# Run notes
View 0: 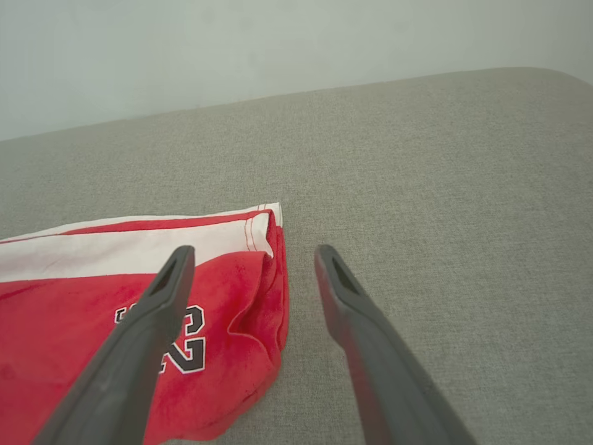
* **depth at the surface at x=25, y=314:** 0.178 metres
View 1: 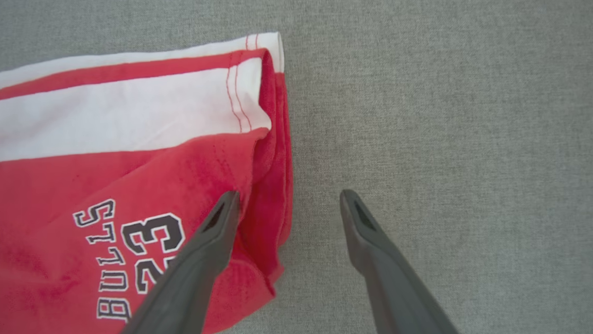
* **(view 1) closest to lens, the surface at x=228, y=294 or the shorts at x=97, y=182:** The surface at x=228, y=294
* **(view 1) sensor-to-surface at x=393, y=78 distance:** 0.131 metres
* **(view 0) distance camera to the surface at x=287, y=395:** 0.166 metres
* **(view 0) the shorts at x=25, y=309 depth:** 0.180 metres
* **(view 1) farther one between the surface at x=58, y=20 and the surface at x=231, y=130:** The surface at x=58, y=20
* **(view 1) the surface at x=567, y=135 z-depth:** 0.123 metres
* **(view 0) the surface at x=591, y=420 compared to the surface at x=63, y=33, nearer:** The surface at x=591, y=420
